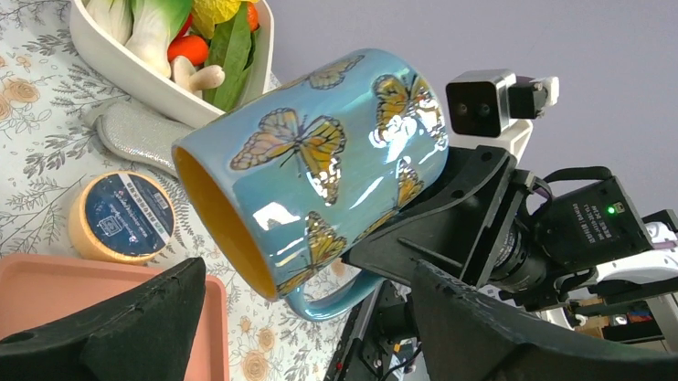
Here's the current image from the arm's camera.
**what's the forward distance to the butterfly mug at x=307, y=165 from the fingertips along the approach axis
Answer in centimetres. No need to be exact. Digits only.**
3

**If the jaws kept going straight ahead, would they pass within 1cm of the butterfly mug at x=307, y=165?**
Nope.

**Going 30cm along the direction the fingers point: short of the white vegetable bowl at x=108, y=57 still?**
Yep.

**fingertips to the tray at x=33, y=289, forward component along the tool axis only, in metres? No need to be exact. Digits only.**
0.09

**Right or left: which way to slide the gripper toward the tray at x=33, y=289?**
left

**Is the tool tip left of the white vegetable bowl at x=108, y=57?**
Nope.

